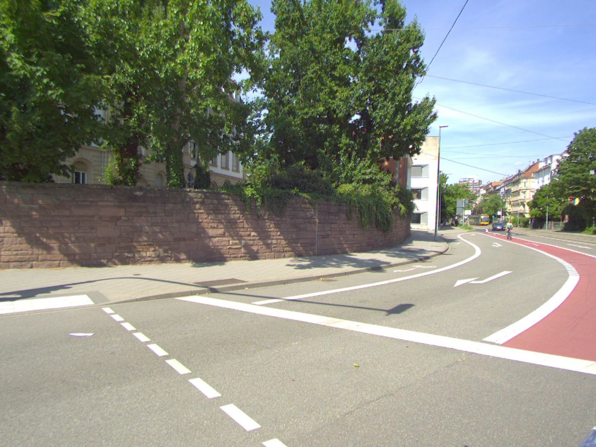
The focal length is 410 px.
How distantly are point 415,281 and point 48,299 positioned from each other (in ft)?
28.7

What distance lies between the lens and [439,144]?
204 feet

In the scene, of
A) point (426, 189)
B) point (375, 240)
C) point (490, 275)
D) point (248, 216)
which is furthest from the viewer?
point (426, 189)

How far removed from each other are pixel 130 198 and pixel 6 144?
11.2ft

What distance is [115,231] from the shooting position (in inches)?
475

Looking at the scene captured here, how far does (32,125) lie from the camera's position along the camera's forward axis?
997 centimetres

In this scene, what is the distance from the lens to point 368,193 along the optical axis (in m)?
21.1

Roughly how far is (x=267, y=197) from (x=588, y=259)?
1426 centimetres

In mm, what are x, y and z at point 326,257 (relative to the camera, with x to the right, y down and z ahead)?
(1127, 1310, 16260)

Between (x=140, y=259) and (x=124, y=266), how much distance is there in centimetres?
77

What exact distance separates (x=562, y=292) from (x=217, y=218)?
987 cm

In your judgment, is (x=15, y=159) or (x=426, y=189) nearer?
(x=15, y=159)

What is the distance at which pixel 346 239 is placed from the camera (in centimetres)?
1871

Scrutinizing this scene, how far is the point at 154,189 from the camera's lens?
12574 millimetres

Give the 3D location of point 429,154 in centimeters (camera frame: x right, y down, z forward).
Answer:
(1964, -1004, 6267)

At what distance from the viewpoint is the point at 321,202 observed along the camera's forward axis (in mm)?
17179

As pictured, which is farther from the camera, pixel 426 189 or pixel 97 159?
pixel 426 189

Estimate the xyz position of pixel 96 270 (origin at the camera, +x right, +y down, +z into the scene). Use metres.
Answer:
(-5.53, 1.24, 11.02)

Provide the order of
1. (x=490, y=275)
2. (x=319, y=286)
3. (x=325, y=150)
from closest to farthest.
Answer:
(x=319, y=286), (x=490, y=275), (x=325, y=150)

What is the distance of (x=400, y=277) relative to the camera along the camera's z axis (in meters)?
12.0

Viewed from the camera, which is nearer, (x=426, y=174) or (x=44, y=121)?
(x=44, y=121)

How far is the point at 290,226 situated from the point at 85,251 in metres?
7.32

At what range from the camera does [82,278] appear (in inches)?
390
